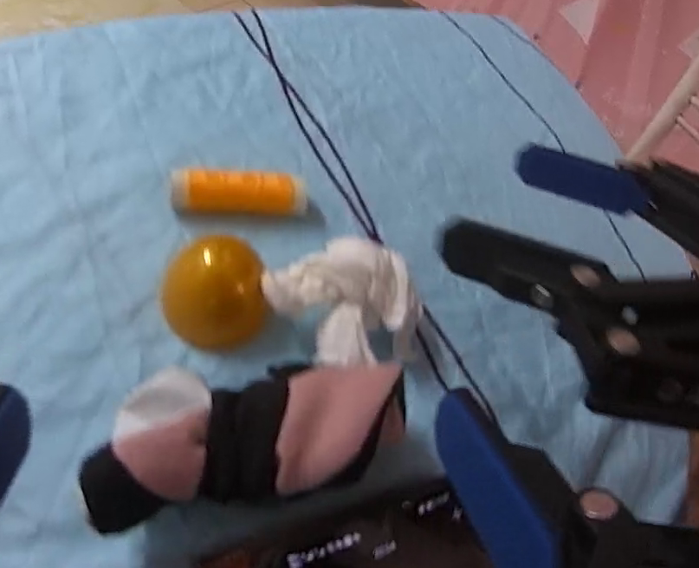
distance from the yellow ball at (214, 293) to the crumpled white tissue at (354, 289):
4.8 centimetres
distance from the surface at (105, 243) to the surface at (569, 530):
18.7 centimetres
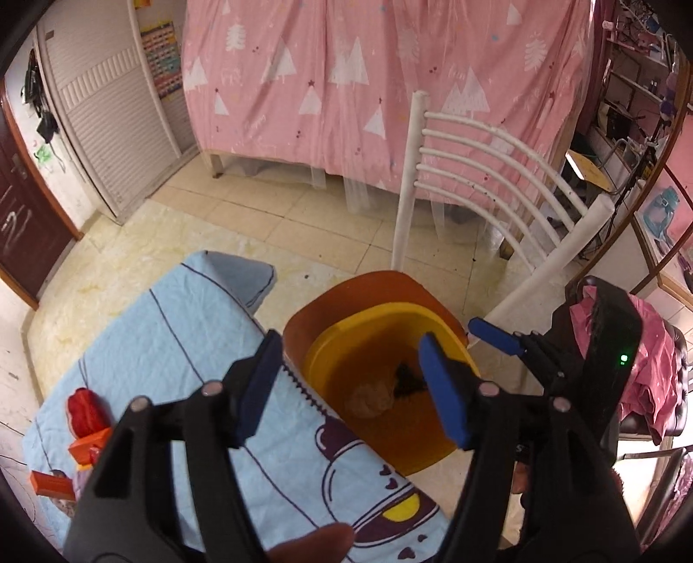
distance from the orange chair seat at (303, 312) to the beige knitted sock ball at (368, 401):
26.7 centimetres
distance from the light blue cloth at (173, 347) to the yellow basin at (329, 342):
20.5 centimetres
